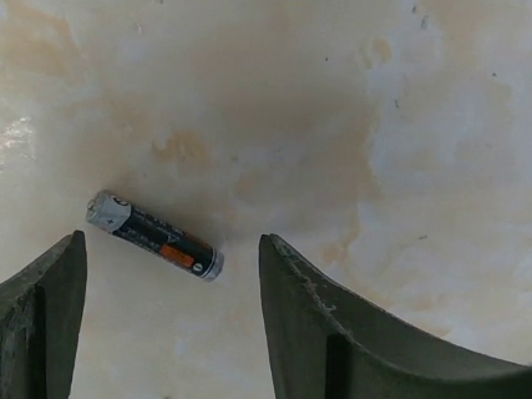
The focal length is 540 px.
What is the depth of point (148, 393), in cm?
19.2
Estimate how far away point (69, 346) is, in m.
0.12
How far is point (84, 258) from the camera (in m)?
0.14
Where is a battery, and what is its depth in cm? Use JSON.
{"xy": [136, 226], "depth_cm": 15.2}
